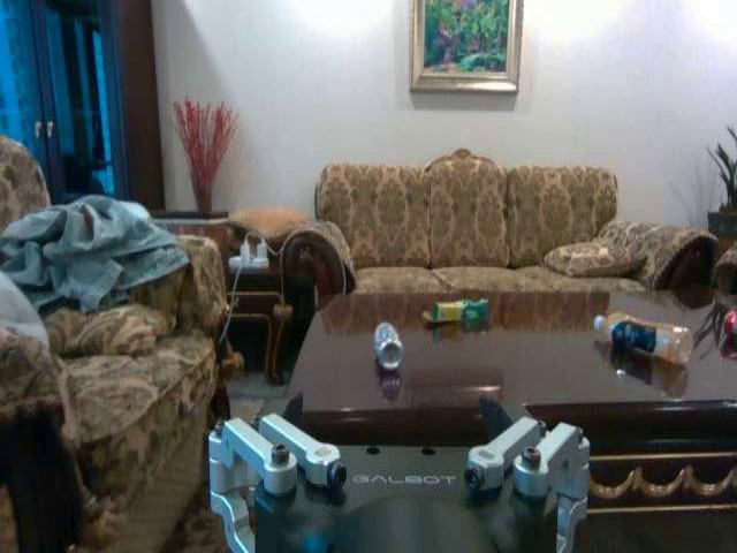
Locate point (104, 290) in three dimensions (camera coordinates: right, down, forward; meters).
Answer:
(-0.832, 0.030, 1.144)

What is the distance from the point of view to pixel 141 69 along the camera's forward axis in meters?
2.453

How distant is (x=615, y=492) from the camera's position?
30.96 inches

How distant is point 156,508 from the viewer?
103.8 cm

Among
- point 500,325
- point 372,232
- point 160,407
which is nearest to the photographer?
point 160,407

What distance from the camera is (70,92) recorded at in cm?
233.0

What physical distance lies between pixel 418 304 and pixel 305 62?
1.928 meters

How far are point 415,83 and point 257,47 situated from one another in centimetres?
114.8

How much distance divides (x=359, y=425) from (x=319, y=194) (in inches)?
76.63

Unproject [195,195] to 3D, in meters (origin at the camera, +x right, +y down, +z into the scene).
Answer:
(-1.236, -0.431, 2.578)

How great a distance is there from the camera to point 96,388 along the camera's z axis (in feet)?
2.976

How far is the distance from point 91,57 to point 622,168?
3736 mm

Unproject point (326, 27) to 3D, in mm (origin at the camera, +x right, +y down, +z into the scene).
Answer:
(-338, -1348, 2667)

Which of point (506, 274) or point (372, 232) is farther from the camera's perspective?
point (372, 232)

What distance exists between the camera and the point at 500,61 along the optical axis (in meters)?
2.744

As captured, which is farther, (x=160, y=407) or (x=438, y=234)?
(x=438, y=234)

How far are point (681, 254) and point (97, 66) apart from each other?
11.352ft

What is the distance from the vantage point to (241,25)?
2.641 meters

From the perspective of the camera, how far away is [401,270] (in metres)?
2.346

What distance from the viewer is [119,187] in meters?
2.354

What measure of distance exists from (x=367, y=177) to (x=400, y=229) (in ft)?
1.117

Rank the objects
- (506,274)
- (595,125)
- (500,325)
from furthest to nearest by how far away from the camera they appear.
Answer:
(595,125)
(506,274)
(500,325)

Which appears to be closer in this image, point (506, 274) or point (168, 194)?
point (506, 274)
